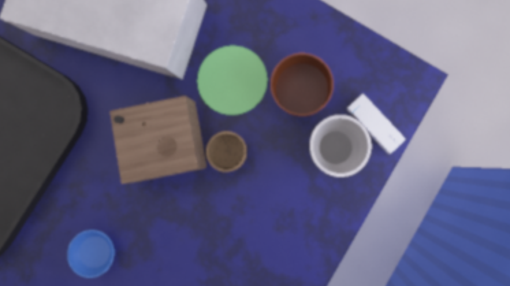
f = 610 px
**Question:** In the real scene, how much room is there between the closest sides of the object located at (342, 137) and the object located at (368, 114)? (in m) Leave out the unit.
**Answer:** 0.019

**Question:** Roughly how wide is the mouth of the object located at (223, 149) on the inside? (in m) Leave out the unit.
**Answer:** 0.045

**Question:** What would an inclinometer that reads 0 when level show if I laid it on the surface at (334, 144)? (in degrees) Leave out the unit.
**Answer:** 0

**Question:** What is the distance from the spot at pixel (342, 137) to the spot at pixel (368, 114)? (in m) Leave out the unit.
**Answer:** 0.047

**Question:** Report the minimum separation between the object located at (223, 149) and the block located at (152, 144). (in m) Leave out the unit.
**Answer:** 0.006

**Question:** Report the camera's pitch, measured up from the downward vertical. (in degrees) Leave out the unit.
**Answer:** 5

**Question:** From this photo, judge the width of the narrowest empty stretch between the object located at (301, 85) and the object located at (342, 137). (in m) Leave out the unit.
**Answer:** 0.019

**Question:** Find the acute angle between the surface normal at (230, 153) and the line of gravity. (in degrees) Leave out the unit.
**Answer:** 0

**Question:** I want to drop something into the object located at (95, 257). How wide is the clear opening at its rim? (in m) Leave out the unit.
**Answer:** 0.054

